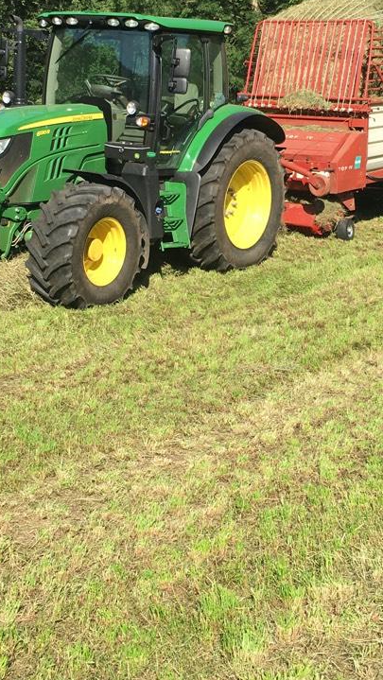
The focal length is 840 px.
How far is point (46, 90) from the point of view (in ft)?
23.6

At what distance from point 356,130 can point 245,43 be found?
47.6ft

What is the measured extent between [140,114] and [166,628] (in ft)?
14.8

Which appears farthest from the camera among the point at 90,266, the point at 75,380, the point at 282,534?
the point at 90,266

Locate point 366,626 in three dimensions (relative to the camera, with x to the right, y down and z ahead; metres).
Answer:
(0.62, 1.02, 3.10)

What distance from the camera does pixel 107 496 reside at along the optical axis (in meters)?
3.96

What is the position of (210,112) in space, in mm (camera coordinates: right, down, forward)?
(173, -2079, 7516)

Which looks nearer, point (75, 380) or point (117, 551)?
point (117, 551)

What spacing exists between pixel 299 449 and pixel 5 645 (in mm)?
1927

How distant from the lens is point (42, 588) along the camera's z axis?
330 cm

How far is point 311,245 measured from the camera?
355 inches

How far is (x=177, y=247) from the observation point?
7.66 m

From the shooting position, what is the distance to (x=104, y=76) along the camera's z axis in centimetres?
686

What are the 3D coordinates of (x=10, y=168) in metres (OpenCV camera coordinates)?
(-1.37, -1.30, 6.29)

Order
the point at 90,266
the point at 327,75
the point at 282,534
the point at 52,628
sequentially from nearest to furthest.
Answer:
the point at 52,628 < the point at 282,534 < the point at 90,266 < the point at 327,75

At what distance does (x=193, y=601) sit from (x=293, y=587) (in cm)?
38

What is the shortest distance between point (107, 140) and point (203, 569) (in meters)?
4.38

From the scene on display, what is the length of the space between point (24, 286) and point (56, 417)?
197 centimetres

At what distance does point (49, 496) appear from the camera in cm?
397

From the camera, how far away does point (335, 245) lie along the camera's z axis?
9072mm

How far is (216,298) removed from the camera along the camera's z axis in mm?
7055

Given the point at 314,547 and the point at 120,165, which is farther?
the point at 120,165

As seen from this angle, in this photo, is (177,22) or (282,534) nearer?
(282,534)
